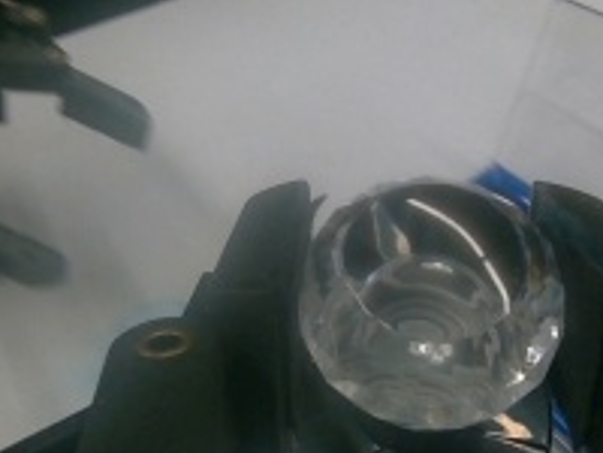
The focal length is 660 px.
(1) How far is the surface at <167, 394> away from the surface at <405, 394>?
Solution: About 1.2 inches apart.
(2) What's the 3D distance the surface at <402, 83> to the surface at <483, 137>?
Solution: Around 2.9 inches, point to point.
(3) how about the surface at <483, 137>, is it farther than 8.6 inches from the camera
Answer yes or no.
Solution: Yes.
(4) Checking: how far is the surface at <402, 83> from my camera right now?
Solution: Estimated at 15.8 inches.
